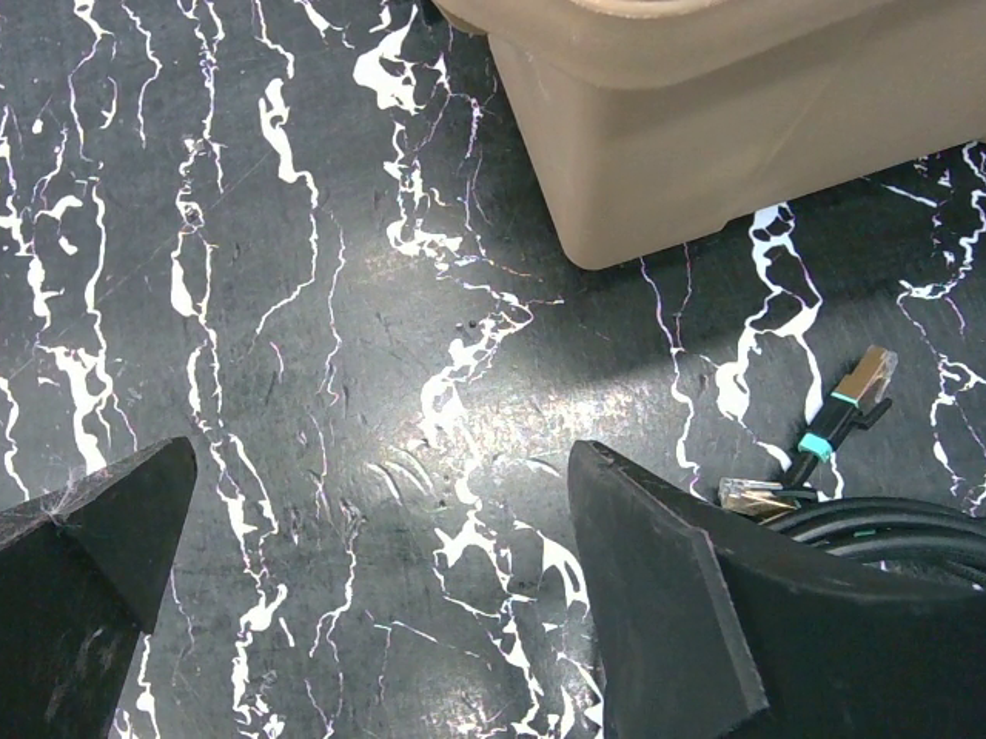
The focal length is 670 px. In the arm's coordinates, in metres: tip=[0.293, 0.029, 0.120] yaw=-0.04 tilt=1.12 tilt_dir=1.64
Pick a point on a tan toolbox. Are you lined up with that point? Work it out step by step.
Tan toolbox: pixel (704, 108)
Spot straight below the gripper: (447, 487)
Offset right in the picture ≈ 0.077 m
Offset up in the picture ≈ 0.075 m
Picture right, in the arm's axes = (cos(yaw), sin(yaw)) = (cos(-0.04), sin(-0.04)) = (0.999, -0.040)
Picture up, in the arm's axes = (-sin(yaw), cos(yaw)) = (0.040, 0.999)
Move = offset right * picture right + offset up * picture up = 0.077 * (0.999, -0.040) + 0.075 * (0.040, 0.999) = (0.080, 0.072) m
Target = tip + move = (0.293, 0.029) + (0.080, 0.072) = (0.373, 0.101) m
Length of the move = sqrt(0.080^2 + 0.072^2) = 0.108 m
Lined up (within 0.02 m)? 0.108 >= 0.02, so no
